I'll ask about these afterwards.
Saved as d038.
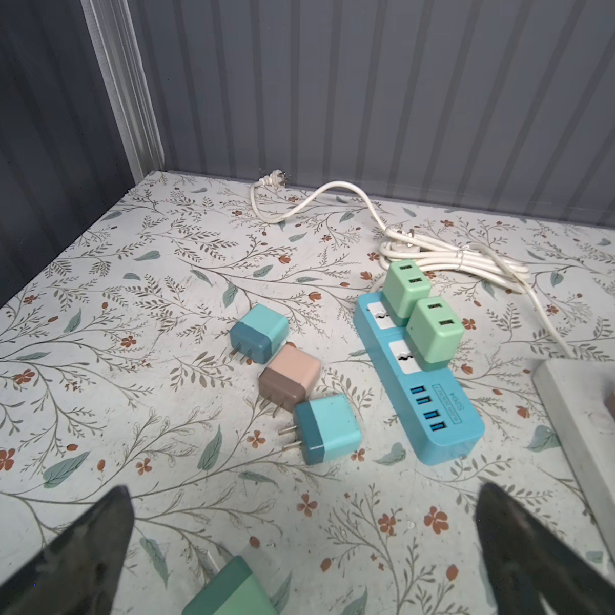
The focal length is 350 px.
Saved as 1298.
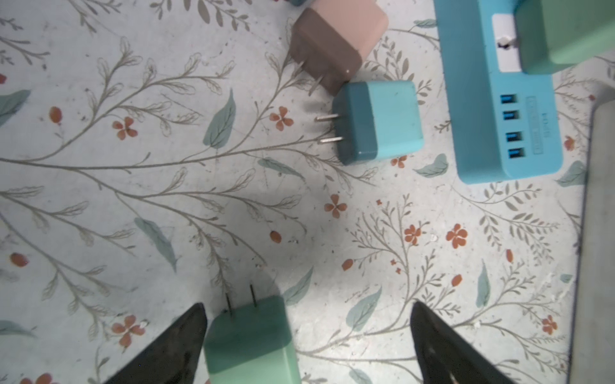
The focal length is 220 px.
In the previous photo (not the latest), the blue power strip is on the right.
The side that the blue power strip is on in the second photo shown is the right.
